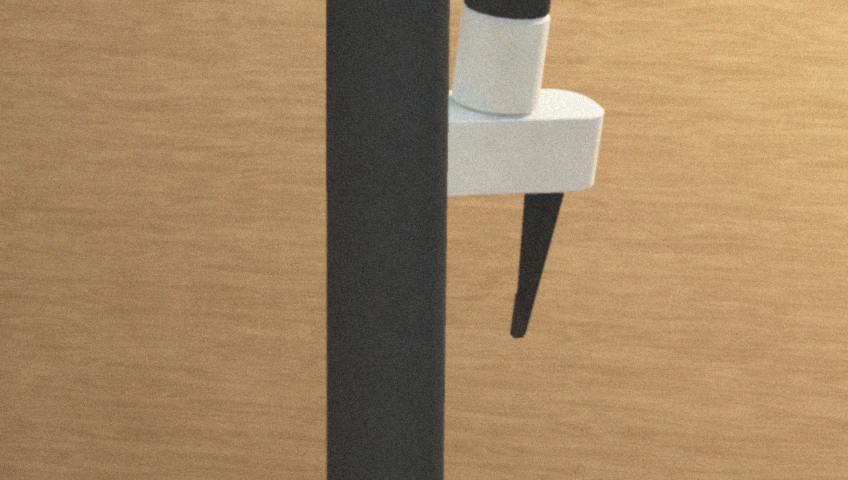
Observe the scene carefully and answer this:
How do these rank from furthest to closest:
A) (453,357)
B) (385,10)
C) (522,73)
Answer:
(453,357)
(522,73)
(385,10)

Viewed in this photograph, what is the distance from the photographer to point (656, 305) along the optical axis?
417.3 cm

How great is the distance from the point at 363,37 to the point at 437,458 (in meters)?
0.175

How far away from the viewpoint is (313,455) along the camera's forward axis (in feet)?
14.398

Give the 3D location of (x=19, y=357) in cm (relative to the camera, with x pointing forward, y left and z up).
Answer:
(453.0, 86.2, -25.0)

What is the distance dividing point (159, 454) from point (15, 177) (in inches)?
25.92

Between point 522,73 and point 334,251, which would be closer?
point 334,251

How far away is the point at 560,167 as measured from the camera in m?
1.202

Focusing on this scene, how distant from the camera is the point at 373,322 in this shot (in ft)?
2.724

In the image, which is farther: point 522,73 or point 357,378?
point 522,73

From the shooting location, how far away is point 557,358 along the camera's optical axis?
4.236m

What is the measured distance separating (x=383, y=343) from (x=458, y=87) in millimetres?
377

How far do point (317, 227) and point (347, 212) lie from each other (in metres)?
3.510

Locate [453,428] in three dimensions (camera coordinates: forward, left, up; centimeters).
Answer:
(430.6, -6.0, -38.2)

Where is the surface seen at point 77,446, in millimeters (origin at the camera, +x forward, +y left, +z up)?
(4520, 737, -439)

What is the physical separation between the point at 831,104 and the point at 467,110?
9.720 feet

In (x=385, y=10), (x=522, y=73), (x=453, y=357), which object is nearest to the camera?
(x=385, y=10)

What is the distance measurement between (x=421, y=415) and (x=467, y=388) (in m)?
3.454

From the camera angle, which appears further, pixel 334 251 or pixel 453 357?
pixel 453 357

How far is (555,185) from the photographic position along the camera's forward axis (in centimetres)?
120.5

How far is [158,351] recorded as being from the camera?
444.8 centimetres

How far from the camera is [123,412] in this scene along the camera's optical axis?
448.4 centimetres

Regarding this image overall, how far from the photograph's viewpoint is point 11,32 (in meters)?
4.448
